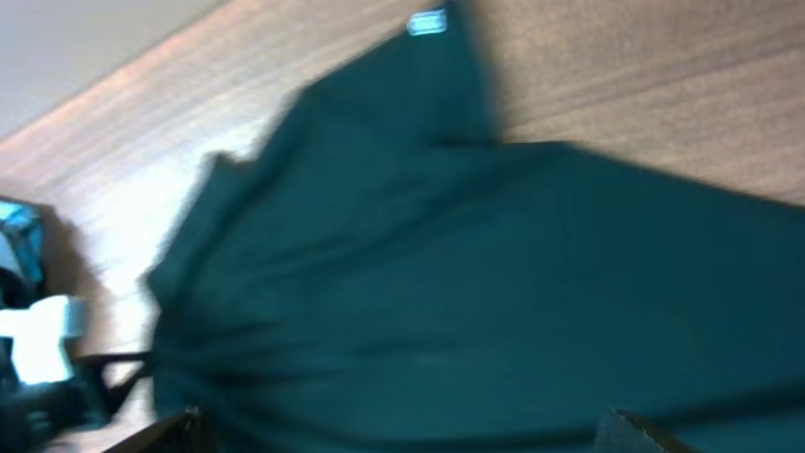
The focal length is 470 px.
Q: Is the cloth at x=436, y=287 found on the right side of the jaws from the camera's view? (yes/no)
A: Yes.
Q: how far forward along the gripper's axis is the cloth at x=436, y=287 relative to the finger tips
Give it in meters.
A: The cloth at x=436, y=287 is 0.266 metres ahead.
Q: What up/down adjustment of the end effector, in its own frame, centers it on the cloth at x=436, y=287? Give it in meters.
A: Go 0.110 metres down.
